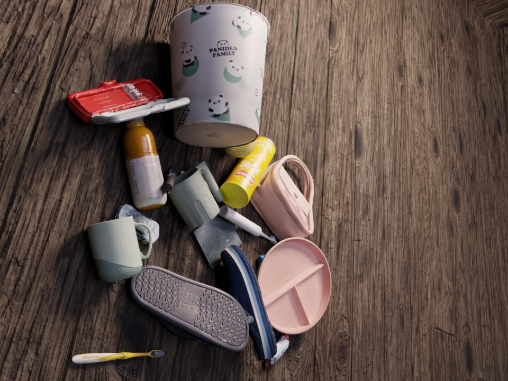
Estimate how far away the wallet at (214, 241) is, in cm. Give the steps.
Edge pixels: (199, 250), (235, 227)
Physical size parallel to the image plane ~ 9.7 cm
Apparent size = sqrt((235 - 199)**2 + (250 - 227)**2) = 43 px
Focal length ~ 490 px
Depth = focal length * physical size / apparent size = 490 * 9.7 / 43 = 110.5 cm
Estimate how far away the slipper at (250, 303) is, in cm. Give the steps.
Edge pixels: (231, 245), (266, 360)
Physical size parallel to the image plane ~ 26.1 cm
Apparent size = sqrt((266 - 231)**2 + (360 - 245)**2) = 120 px
Depth = focal length * physical size / apparent size = 490 * 26.1 / 120 = 106.6 cm
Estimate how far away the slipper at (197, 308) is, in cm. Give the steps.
Edge pixels: (129, 283), (249, 330)
Physical size parallel to the image plane ~ 25.6 cm
Apparent size = sqrt((249 - 129)**2 + (330 - 283)**2) = 129 px
Depth = focal length * physical size / apparent size = 490 * 25.6 / 129 = 97.2 cm
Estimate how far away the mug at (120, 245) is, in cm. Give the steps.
Edge pixels: (92, 255), (153, 241)
Physical size parallel to the image plane ~ 11.3 cm
Apparent size = sqrt((153 - 92)**2 + (255 - 241)**2) = 63 px
Depth = focal length * physical size / apparent size = 490 * 11.3 / 63 = 87.9 cm
